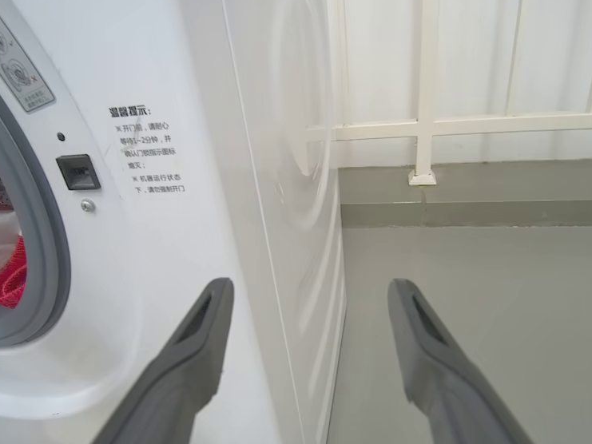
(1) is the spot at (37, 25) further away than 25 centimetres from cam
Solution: No.
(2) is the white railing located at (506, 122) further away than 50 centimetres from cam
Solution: Yes.
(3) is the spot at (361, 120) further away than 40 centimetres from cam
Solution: Yes.
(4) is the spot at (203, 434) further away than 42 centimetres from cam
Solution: No.
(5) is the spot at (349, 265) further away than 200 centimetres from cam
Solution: No.
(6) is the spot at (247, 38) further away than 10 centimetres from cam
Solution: Yes.
